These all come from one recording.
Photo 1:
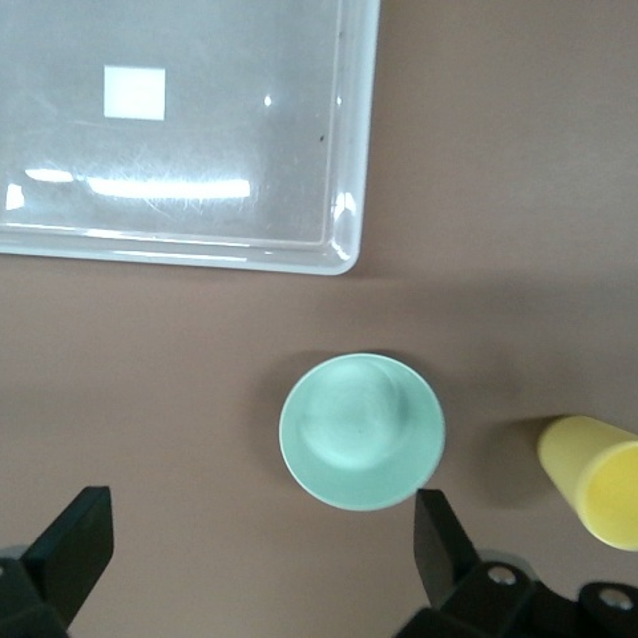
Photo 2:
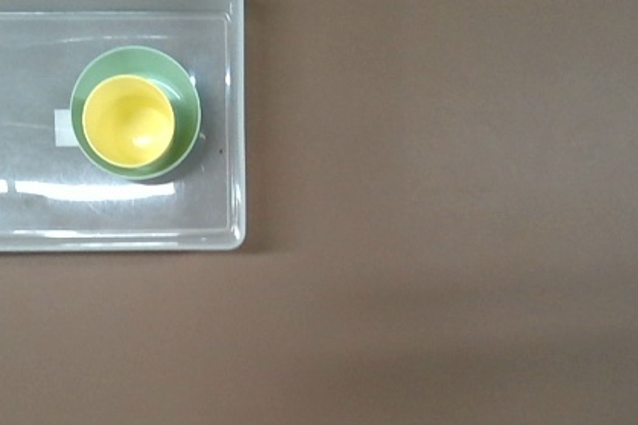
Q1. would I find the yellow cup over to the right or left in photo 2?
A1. Left

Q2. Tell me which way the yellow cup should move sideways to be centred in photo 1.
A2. Left

